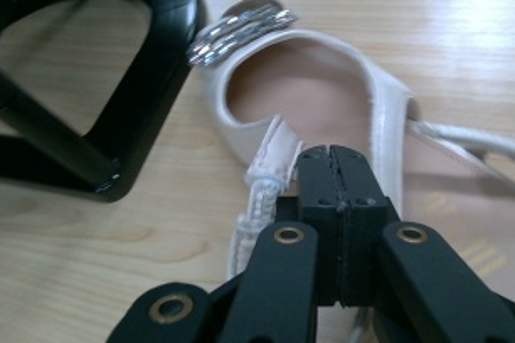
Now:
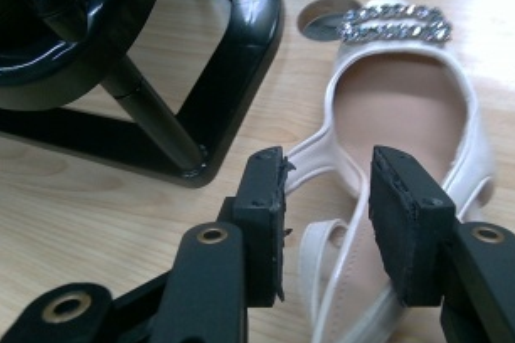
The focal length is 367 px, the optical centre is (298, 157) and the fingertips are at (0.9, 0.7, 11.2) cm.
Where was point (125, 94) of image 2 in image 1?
out of view
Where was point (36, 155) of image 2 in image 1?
out of view
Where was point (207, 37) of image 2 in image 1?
[128, 49]
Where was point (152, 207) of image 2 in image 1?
[67, 226]
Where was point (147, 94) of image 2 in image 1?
[25, 106]
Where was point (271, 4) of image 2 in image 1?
[191, 10]
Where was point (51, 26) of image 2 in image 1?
out of view
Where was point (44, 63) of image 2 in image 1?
out of view
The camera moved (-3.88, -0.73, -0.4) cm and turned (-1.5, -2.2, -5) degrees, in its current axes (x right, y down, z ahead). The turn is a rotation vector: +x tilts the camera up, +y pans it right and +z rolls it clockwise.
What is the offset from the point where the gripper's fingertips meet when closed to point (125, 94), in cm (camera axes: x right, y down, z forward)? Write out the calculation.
In image 1: out of view, so can't triangulate
Estimated depth ≈ 15.3 cm
Right of the camera = (x - centre x) × depth / focal length = (125 - 298) × 15.3 / 367 = -7.2 cm
Down from the camera = (y - centre y) × depth / focal length = (94 - 157) × 15.3 / 367 = -2.6 cm
From the fingertips = (right, down, depth) - fingertips = (-7.2, -2.6, 15.3) - (0.9, 0.7, 11.2) = (-8.1, -3.3, 4.1) cm
If I closed now, would that point be between the fingertips? no
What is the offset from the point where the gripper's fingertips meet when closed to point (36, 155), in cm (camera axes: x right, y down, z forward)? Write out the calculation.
In image 1: out of view, so can't triangulate
Estimated depth ≈ 25.5 cm
Right of the camera ≈ -18.4 cm
Down from the camera ≈ -0.1 cm
From the fingertips = (right, down, depth) - fingertips = (-18.4, -0.1, 25.5) - (0.9, 0.7, 11.2) = (-19.3, -0.8, 14.3) cm
If I closed now, would that point be between the fingertips? no
